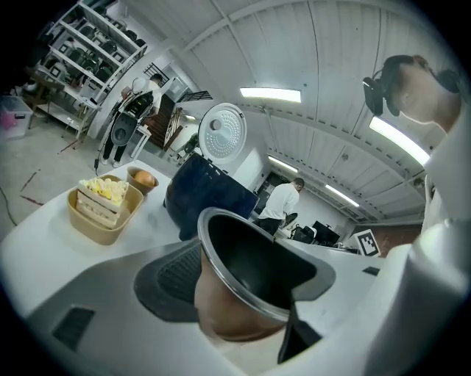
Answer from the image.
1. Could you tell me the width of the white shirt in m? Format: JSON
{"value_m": 0.35}
